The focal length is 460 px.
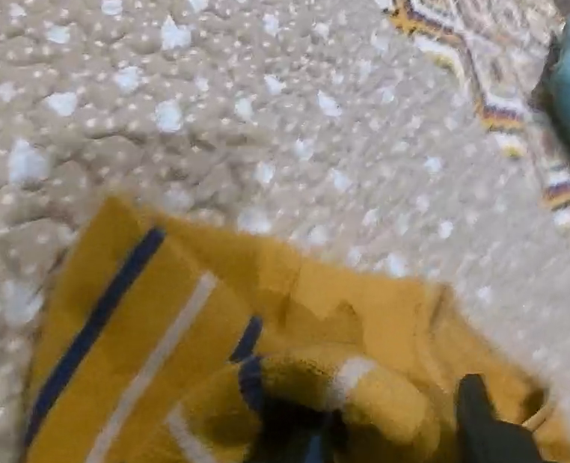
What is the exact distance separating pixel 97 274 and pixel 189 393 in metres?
0.043

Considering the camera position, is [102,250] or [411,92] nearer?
[102,250]

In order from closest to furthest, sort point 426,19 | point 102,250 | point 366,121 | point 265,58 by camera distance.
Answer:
1. point 102,250
2. point 265,58
3. point 366,121
4. point 426,19

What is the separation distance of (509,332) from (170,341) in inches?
10.35

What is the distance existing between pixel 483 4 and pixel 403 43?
0.337 metres

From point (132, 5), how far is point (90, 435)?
0.582 ft

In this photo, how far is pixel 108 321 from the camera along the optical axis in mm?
125

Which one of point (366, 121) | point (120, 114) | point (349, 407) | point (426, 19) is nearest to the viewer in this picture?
point (349, 407)

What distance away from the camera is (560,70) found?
496 millimetres

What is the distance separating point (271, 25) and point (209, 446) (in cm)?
21.8

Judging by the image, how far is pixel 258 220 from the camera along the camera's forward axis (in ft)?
0.657

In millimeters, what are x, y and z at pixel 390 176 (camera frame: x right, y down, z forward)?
(62, -33, 270)

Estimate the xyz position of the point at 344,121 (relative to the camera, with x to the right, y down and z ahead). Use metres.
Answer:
(0.032, -0.063, 0.258)

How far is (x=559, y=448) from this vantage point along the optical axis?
0.241 metres

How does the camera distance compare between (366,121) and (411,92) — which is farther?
(411,92)

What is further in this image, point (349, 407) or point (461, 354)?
point (461, 354)

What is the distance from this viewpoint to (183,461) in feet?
0.349

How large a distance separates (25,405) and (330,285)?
0.426 ft

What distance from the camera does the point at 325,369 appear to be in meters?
0.098

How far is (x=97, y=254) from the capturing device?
0.128 m

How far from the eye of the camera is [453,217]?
301mm

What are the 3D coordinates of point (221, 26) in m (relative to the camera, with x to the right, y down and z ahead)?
(-0.037, -0.105, 0.221)

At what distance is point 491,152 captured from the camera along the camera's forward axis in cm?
37.2
